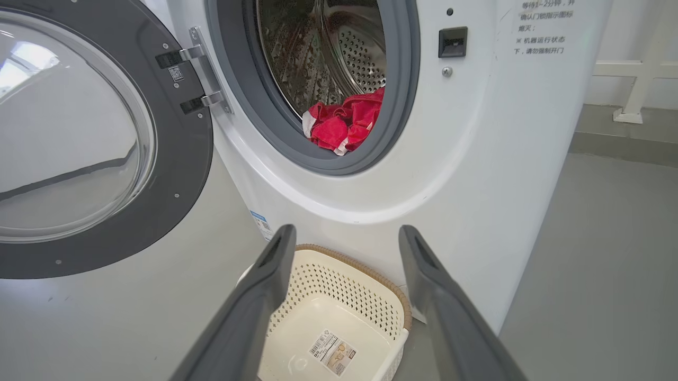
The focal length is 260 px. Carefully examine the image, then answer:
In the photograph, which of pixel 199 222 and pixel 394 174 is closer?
pixel 394 174

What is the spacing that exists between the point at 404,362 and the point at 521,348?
0.206m

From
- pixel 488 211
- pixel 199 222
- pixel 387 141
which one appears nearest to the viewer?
pixel 488 211

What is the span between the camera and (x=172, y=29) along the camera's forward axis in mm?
411

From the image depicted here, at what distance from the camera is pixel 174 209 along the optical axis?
48.5 cm

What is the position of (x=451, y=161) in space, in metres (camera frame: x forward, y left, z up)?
(0.261, -0.114, 0.051)

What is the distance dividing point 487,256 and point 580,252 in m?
0.459

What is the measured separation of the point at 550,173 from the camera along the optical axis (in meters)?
0.206

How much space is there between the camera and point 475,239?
11.51 inches

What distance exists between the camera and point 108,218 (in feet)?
1.348

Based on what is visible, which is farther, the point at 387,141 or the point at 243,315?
the point at 387,141

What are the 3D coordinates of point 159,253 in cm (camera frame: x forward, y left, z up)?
(86.7, 60.5, -13.8)

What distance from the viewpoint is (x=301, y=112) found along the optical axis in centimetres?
51.3

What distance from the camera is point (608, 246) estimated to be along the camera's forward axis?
559 millimetres

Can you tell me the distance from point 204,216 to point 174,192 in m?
0.572

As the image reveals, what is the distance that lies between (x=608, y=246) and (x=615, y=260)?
0.041 metres

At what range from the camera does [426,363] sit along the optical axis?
1.491 ft

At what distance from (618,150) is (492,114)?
953 mm

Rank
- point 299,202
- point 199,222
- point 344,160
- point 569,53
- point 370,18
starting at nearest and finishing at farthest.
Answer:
point 569,53 → point 344,160 → point 299,202 → point 370,18 → point 199,222

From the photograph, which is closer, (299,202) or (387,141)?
(387,141)

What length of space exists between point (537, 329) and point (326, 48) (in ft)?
2.623

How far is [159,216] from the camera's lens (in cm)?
47.0

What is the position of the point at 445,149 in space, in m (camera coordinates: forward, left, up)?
(0.265, -0.109, 0.065)
